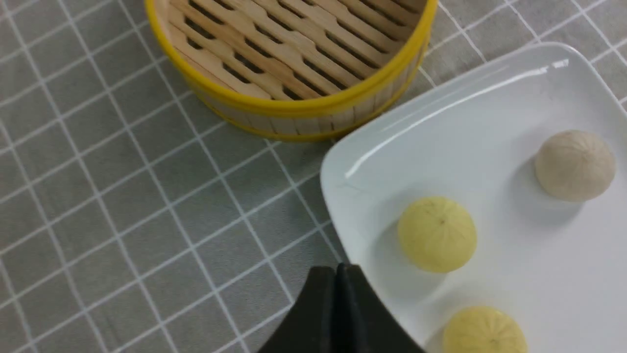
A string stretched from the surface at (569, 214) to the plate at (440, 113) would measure 0.12 metres.
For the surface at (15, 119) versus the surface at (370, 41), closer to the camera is the surface at (370, 41).
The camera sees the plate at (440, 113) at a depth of 0.36 metres.
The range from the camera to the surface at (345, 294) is 0.10 metres.
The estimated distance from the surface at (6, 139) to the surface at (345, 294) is 0.41 metres.
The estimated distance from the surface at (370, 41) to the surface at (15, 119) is 0.32 metres.
